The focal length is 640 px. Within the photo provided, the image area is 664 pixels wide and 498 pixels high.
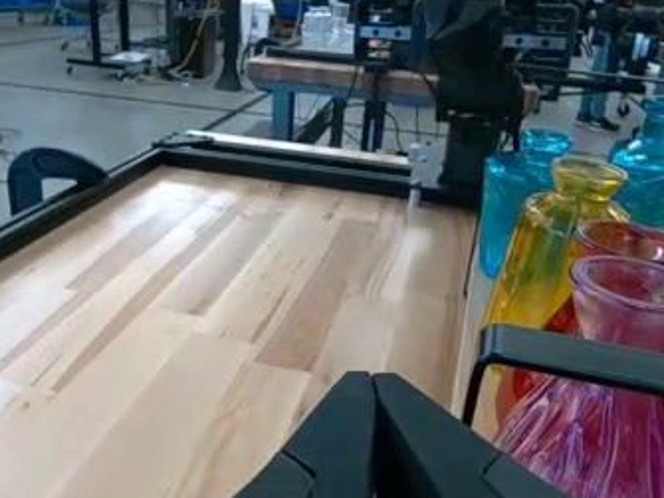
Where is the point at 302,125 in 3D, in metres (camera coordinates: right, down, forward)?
(-0.104, -0.422, 2.251)

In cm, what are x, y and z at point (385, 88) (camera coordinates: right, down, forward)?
(14.5, -43.5, 177.9)

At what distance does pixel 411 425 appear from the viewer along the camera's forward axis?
0.268 ft

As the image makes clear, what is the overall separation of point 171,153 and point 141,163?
53 mm

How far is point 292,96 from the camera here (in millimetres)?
1922

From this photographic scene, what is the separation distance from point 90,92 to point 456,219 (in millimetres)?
5012

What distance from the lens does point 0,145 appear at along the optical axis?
146.95 inches

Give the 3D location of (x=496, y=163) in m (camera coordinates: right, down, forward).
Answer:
(0.106, -0.055, 0.420)

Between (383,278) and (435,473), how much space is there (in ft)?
1.565

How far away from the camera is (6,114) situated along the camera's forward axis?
14.263 ft

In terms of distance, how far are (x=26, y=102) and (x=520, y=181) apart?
16.429ft

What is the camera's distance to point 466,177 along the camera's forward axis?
0.723 meters

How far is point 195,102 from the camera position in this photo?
5173 millimetres

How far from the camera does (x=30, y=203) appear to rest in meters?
0.660

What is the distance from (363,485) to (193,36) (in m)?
6.286

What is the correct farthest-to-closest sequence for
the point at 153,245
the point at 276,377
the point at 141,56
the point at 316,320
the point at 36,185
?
1. the point at 141,56
2. the point at 36,185
3. the point at 153,245
4. the point at 316,320
5. the point at 276,377

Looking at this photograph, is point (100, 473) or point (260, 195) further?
point (260, 195)

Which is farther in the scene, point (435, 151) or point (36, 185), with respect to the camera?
point (435, 151)

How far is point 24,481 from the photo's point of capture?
30.0 centimetres

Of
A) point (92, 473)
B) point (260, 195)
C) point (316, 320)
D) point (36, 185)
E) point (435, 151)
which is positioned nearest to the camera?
point (92, 473)

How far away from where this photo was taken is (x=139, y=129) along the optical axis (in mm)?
4264

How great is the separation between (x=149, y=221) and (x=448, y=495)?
0.591 m

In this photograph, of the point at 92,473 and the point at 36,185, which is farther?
the point at 36,185
